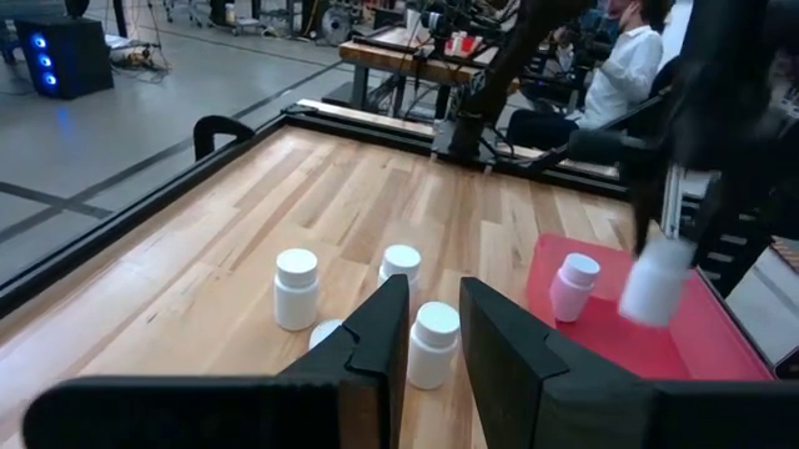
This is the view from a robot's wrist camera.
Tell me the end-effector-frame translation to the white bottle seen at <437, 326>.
right 17 mm / down 127 mm / forward 178 mm

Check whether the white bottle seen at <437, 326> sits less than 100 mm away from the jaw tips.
no

